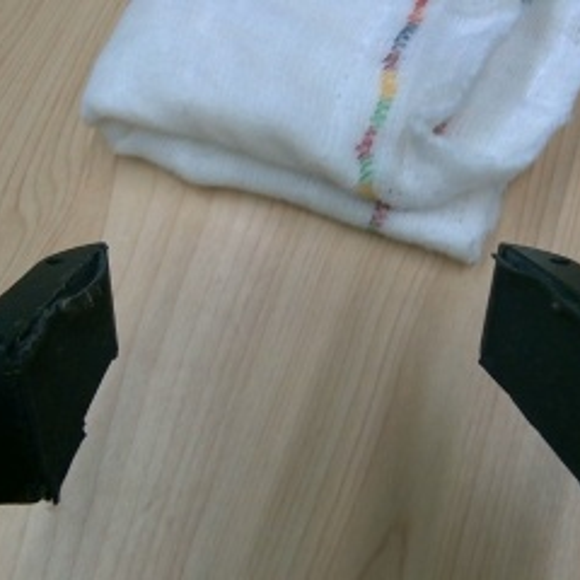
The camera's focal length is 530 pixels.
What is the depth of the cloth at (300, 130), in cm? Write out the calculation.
Physical size ≈ 13.9 cm
Edges: (102, 130), (552, 130)
Size in pixels = 552 − 102 = 450 px
Depth = focal length × physical size / size in pixels = 530 × 13.9 / 450 = 16.4 cm
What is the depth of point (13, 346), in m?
0.069
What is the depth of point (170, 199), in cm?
18.2
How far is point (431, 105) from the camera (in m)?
0.147
